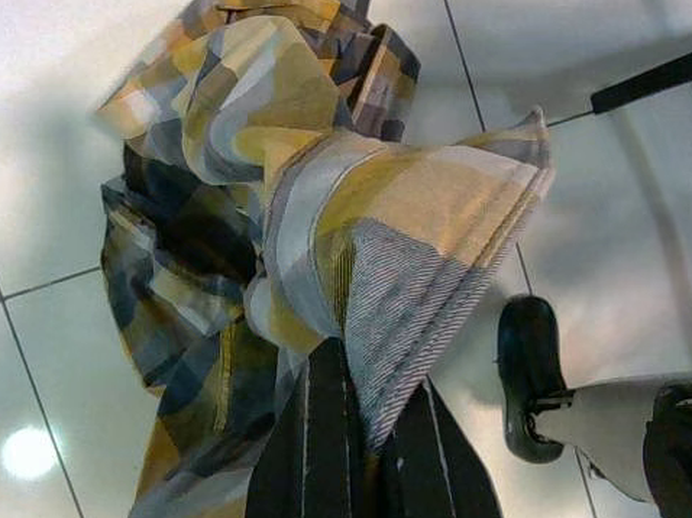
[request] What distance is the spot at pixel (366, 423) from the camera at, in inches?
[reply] approximately 3.0 in
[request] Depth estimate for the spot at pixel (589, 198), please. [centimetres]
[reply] approximately 71.6 cm
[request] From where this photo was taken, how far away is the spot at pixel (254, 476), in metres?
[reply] approximately 0.073 m
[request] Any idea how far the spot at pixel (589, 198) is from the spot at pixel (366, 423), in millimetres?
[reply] approximately 708 mm
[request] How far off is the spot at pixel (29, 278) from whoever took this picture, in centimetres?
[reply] approximately 64.1 cm
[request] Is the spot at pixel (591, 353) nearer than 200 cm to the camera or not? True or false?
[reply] true
